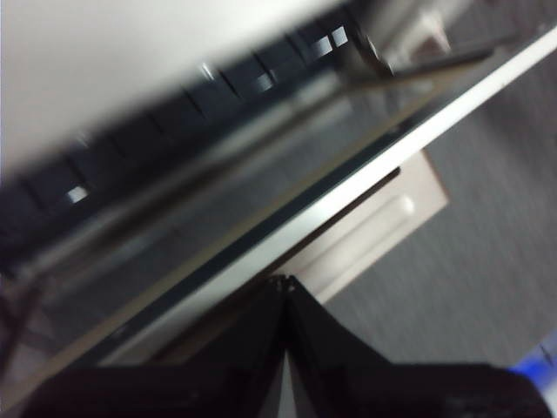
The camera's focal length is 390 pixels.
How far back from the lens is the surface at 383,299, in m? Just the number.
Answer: 0.309
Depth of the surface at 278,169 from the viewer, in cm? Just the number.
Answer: 31.3
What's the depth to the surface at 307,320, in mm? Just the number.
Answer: 97
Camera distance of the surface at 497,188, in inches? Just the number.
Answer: 13.3
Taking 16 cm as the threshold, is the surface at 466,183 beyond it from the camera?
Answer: Yes.
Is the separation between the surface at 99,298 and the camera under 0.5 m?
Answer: Yes.
